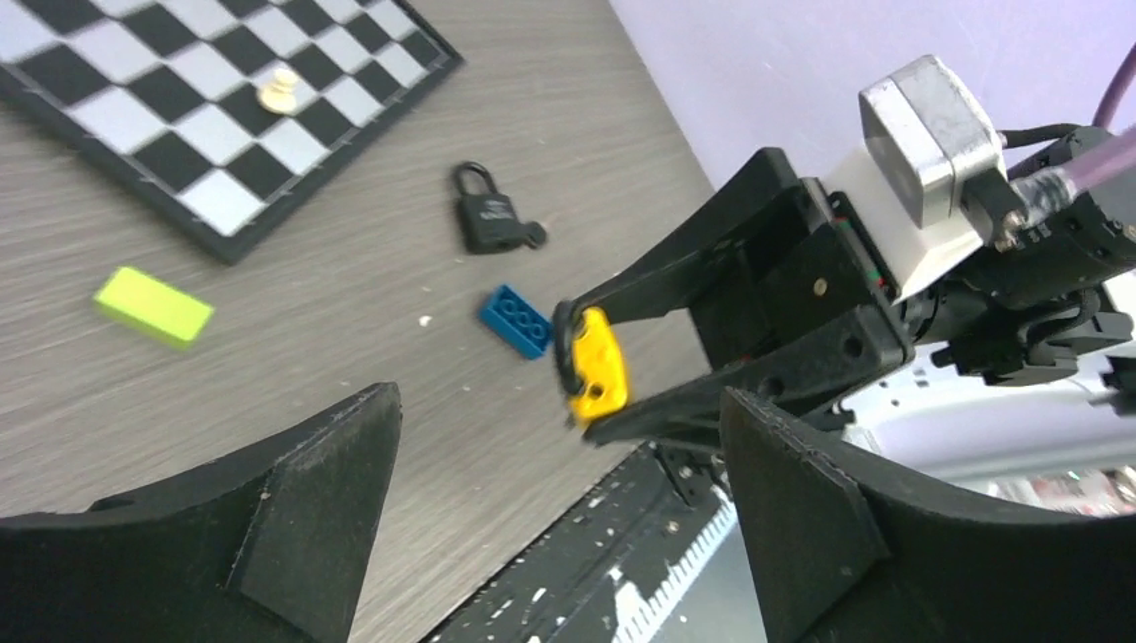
<question>Range to the black padlock (metres)? Round it. Return JSON.</question>
<answer>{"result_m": 0.51}</answer>
<question>From this photo, how wide is the green brick seen at [153, 306] (metres)? Round it. Return JSON.</question>
<answer>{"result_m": 0.03}</answer>
<question>What depth would a depth sensor at the camera report for the green brick seen at [153, 306] (metres)? Round it. Return JSON.</question>
<answer>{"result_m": 0.32}</answer>
<question>Guess how far the blue brick seen at [516, 323] is from the lens. Give it in metres. Round it. Return JSON.</question>
<answer>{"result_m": 0.49}</answer>
